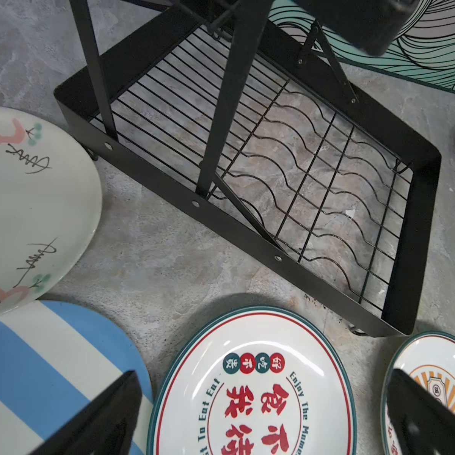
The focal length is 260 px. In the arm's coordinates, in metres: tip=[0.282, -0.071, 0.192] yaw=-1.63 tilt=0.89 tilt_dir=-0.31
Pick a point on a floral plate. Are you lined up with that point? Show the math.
Floral plate: pixel (4, 192)
Spot straight below the gripper: (208, 359)
Offset right in the picture ≈ -0.204 m
Offset up in the picture ≈ 0.142 m
Picture right, in the arm's axes = (cos(yaw), sin(yaw)) = (cos(-1.63), sin(-1.63)) = (-0.059, -0.998)
Picture up, in the arm's axes = (-sin(yaw), cos(yaw)) = (0.998, -0.059)
Move = offset right × picture right + offset up × picture up = -0.204 × (-0.059, -0.998) + 0.142 × (0.998, -0.059) = (0.154, 0.195) m
Target = tip + move = (0.282, -0.071) + (0.154, 0.195) = (0.436, 0.124) m
Length of the move = √(0.154² + 0.195²) = 0.248 m
Lined up (within 0.02 m)? 0.248 ≥ 0.02, so no
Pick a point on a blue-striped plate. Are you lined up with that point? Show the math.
Blue-striped plate: pixel (2, 378)
Spot straight below the gripper: (208, 359)
Offset right in the picture ≈ -0.164 m
Offset up in the picture ≈ -0.009 m
Picture right, in the arm's axes = (cos(yaw), sin(yaw)) = (cos(-1.63), sin(-1.63)) = (-0.059, -0.998)
Picture up, in the arm's axes = (-sin(yaw), cos(yaw)) = (0.998, -0.059)
Move = offset right × picture right + offset up × picture up = -0.164 × (-0.059, -0.998) + (-0.009) × (0.998, -0.059) = (0.001, 0.164) m
Target = tip + move = (0.282, -0.071) + (0.001, 0.164) = (0.283, 0.093) m
Length of the move = √(0.001² + 0.164²) = 0.164 m
Lined up (within 0.02 m)? 0.164 ≥ 0.02, so no
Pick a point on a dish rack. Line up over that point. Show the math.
Dish rack: pixel (313, 187)
Spot straight below the gripper: (208, 359)
Offset right in the picture ≈ 0.128 m
Offset up in the picture ≈ 0.201 m
Picture right, in the arm's axes = (cos(yaw), sin(yaw)) = (cos(-1.63), sin(-1.63)) = (-0.059, -0.998)
Picture up, in the arm's axes = (-sin(yaw), cos(yaw)) = (0.998, -0.059)
Move = offset right × picture right + offset up × picture up = 0.128 × (-0.059, -0.998) + 0.201 × (0.998, -0.059) = (0.193, -0.140) m
Target = tip + move = (0.282, -0.071) + (0.193, -0.140) = (0.475, -0.211) m
Length of the move = √(0.193² + (-0.140)²) = 0.238 m
Lined up already (within 0.02 m)? 0.238 ≥ 0.02, so no
